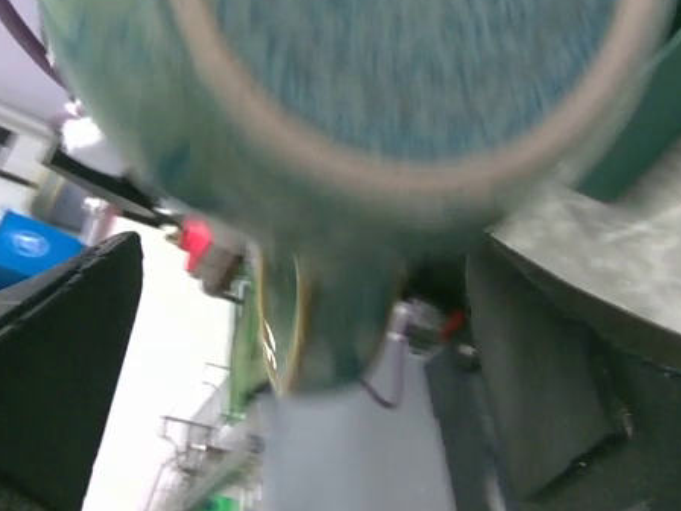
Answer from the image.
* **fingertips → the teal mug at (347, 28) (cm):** 8.1
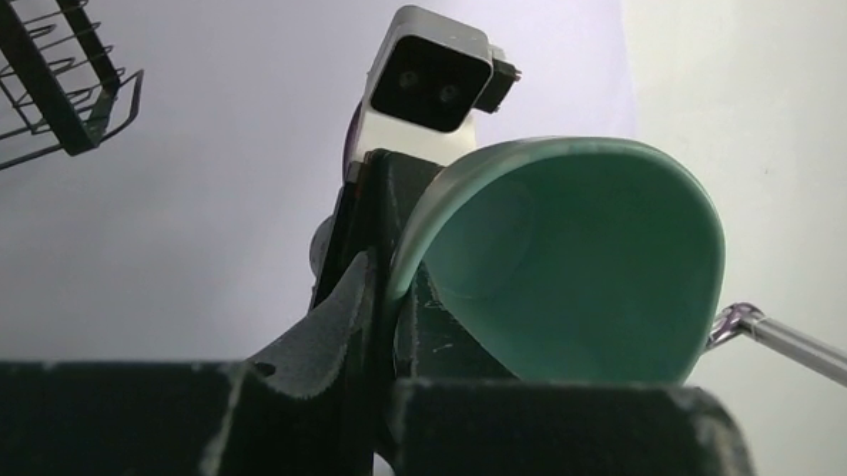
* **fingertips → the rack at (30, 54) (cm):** 30.7
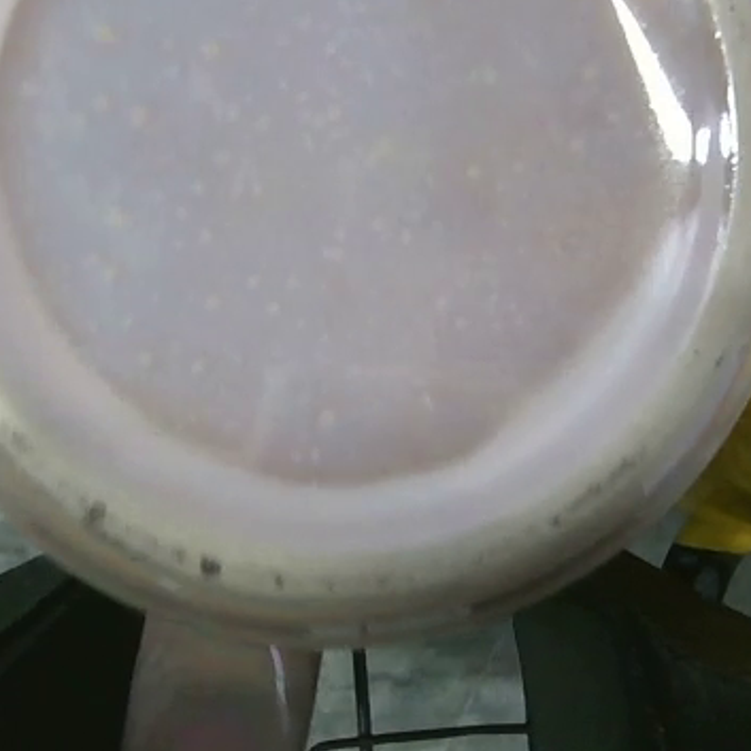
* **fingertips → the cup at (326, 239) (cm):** 8.5
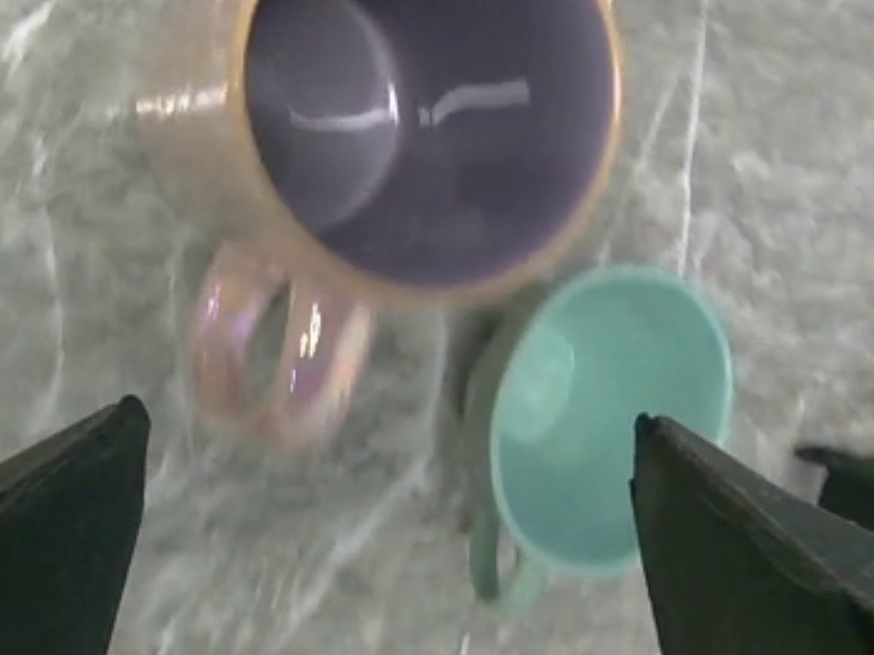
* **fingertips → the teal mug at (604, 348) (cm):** 19.3
